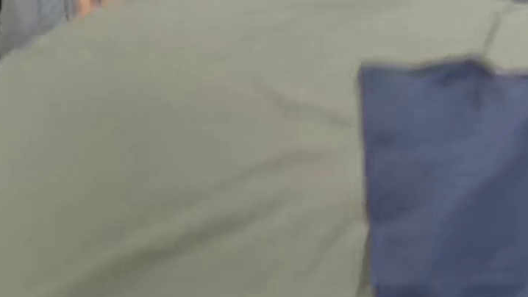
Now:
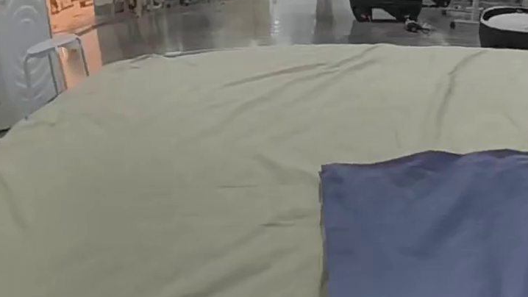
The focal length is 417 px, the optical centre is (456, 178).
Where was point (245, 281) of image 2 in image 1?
[230, 234]
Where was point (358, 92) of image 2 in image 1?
[390, 27]
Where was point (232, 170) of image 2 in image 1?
[234, 98]
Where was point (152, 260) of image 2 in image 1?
[120, 200]
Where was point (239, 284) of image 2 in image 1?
[222, 236]
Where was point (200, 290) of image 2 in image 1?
[171, 242]
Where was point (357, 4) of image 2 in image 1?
out of view
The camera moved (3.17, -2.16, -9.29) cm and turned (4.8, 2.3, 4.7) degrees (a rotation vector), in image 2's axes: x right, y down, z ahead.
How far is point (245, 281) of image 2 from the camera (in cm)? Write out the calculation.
Match in image 1: (230, 234)
Lens distortion: too large to triangulate
Depth by eye ≈ 32.8 cm
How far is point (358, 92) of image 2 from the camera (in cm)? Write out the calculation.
Match in image 1: (390, 27)
Lens distortion: too large to triangulate
Depth by eye ≈ 76.7 cm
